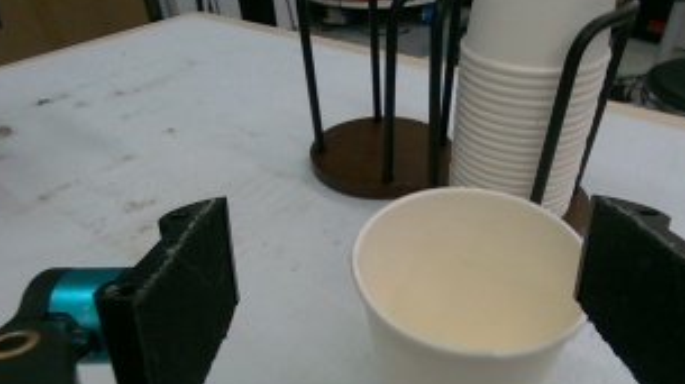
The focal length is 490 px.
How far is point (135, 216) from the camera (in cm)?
32.7
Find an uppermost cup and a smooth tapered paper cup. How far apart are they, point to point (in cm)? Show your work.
Uppermost cup: pixel (528, 21), depth ≈ 22.0 cm
Smooth tapered paper cup: pixel (466, 257), depth ≈ 18.6 cm
Gap across the image ≈ 11.2 cm
Depth gap = 22.0 - 18.6 = 3.4 cm
Total distance = √(gap across the image² + depth gap²) = √(11.2² + 3.4²) = 11.7 cm
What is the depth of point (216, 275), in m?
0.096
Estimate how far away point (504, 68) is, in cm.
23.5
